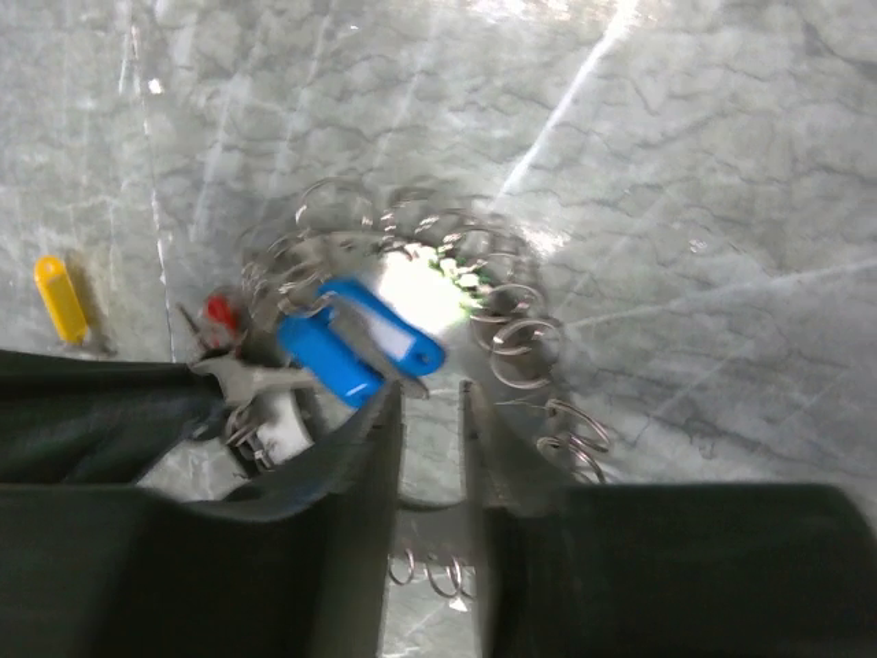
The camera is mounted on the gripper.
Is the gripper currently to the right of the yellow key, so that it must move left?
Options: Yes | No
Yes
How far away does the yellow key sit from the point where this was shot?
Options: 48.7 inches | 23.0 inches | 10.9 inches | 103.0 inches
10.9 inches
